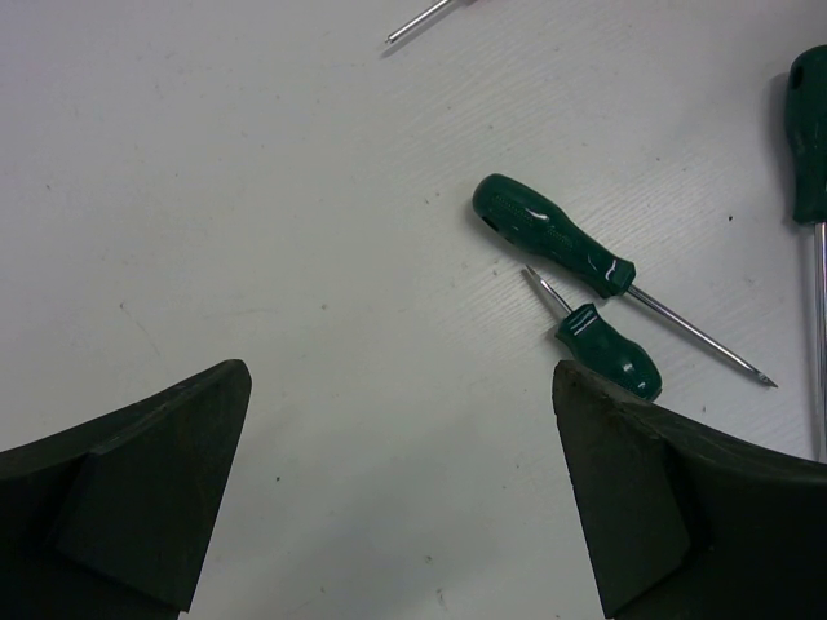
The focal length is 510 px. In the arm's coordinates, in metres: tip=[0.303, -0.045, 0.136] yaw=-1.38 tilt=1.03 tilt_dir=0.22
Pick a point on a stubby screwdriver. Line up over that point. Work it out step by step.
Stubby screwdriver: pixel (592, 341)
Spot straight below the gripper: (421, 382)
Offset right in the picture ≈ 0.089 m
Offset up in the picture ≈ 0.019 m
Picture right, in the arm's axes = (cos(yaw), sin(yaw)) = (cos(-1.38), sin(-1.38)) = (0.190, -0.982)
Picture up, in the arm's axes = (-sin(yaw), cos(yaw)) = (0.982, 0.190)
Move = offset right · picture right + offset up · picture up = 0.089 · (0.190, -0.982) + 0.019 · (0.982, 0.190) = (0.036, -0.084) m
New position = tip + move = (0.303, -0.045) + (0.036, -0.084) = (0.339, -0.129) m
Distance to move = √(0.036² + (-0.084)²) = 0.091 m
Lined up to begin with (within 0.02 m)? 0.091 ≥ 0.02, so no
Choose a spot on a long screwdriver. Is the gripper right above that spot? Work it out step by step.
Long screwdriver: pixel (526, 218)
Spot straight below the gripper: (421, 382)
Offset right in the picture ≈ 0.057 m
Offset up in the picture ≈ 0.083 m
Picture right, in the arm's axes = (cos(yaw), sin(yaw)) = (cos(-1.38), sin(-1.38)) = (0.190, -0.982)
Picture up, in the arm's axes = (-sin(yaw), cos(yaw)) = (0.982, 0.190)
Move = offset right · picture right + offset up · picture up = 0.057 · (0.190, -0.982) + 0.083 · (0.982, 0.190) = (0.092, -0.040) m
New position = tip + move = (0.303, -0.045) + (0.092, -0.040) = (0.395, -0.085) m
Distance to move = √(0.092² + (-0.040)²) = 0.100 m
Lined up (within 0.02 m)? 0.100 ≥ 0.02, so no
